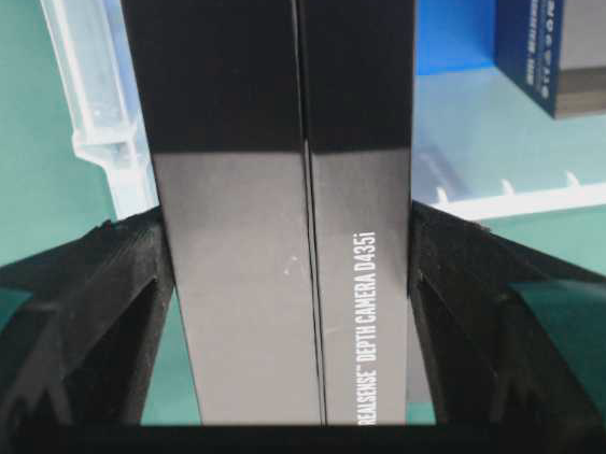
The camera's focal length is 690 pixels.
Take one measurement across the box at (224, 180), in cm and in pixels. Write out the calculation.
Actual size ≈ 3.0 cm
Opposite edges: (158, 185), (303, 176)
Size in pixels = √((303 - 158)² + (185 - 176)²) = 145 px
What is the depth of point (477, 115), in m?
0.385
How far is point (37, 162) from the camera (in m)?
0.459
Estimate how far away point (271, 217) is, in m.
0.146
